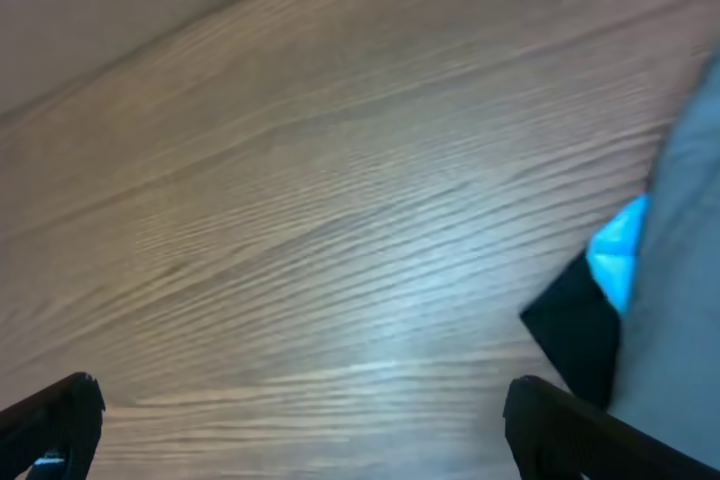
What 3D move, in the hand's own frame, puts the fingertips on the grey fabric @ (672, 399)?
right: 19.6 centimetres, down: 10.2 centimetres, forward: 10.2 centimetres
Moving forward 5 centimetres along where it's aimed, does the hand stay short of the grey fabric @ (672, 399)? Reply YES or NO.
YES
